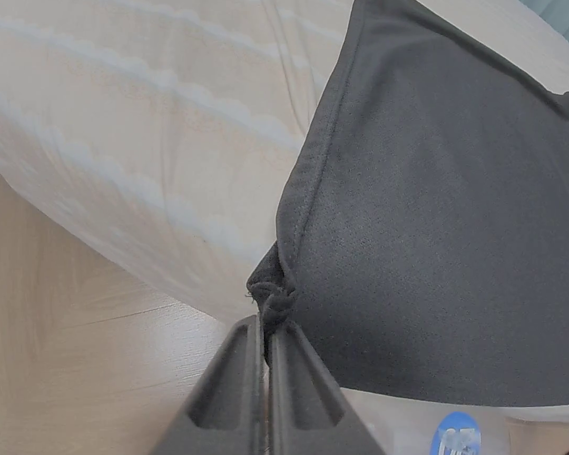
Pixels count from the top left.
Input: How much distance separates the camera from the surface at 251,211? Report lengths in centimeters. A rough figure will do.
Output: About 15 centimeters.
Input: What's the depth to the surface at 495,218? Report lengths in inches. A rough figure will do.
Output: About 7 inches.
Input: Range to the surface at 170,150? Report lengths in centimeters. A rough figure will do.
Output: About 15 centimeters.
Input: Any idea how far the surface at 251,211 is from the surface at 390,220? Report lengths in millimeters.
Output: About 83 millimeters.
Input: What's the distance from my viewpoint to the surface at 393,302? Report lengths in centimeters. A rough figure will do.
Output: About 15 centimeters.
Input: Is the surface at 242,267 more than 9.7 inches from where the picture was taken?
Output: No.
